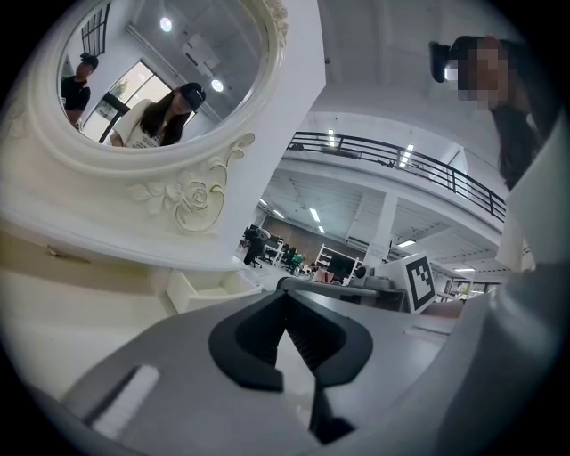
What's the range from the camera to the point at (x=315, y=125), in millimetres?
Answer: The point at (x=315, y=125) lies at roughly 4080 millimetres from the camera.
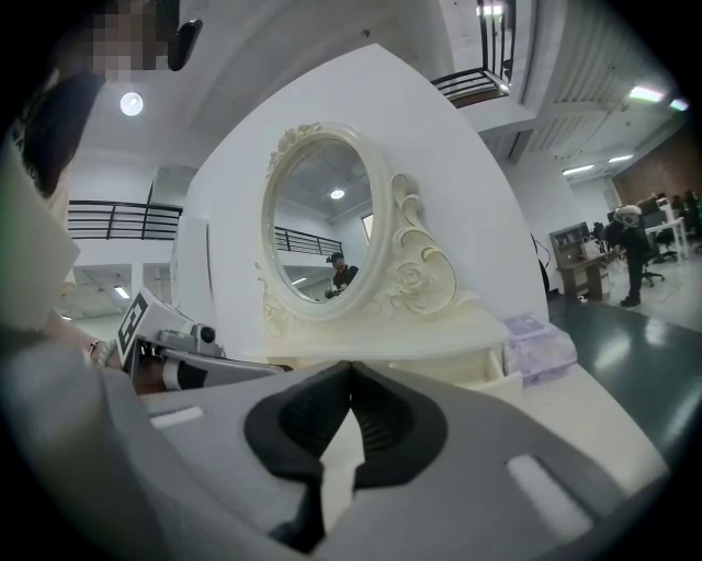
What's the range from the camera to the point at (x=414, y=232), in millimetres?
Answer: The point at (x=414, y=232) lies at roughly 323 millimetres from the camera.
